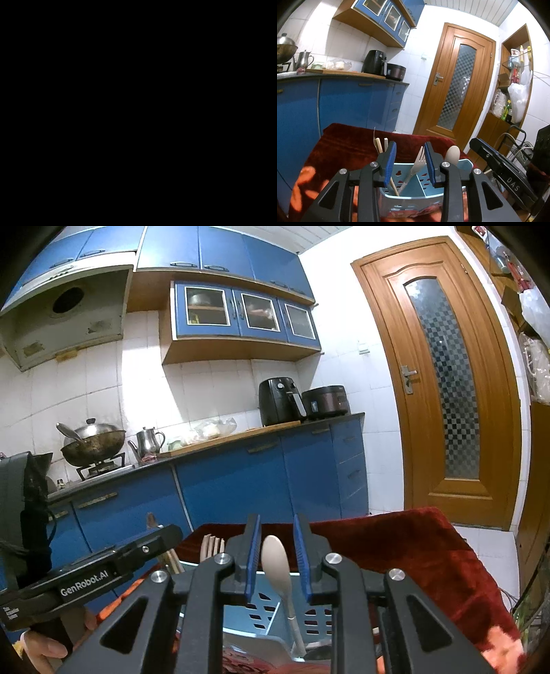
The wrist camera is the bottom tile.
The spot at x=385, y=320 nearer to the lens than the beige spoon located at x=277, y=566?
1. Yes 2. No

2

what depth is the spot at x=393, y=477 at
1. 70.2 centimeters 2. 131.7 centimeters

2

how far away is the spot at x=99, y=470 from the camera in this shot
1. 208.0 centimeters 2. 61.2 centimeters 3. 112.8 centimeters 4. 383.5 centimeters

2

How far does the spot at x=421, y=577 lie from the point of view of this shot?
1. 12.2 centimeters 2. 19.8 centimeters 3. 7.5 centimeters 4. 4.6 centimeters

2

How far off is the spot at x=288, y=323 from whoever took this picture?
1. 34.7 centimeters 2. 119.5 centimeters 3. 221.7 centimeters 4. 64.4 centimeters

2

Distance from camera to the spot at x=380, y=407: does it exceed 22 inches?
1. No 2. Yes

2

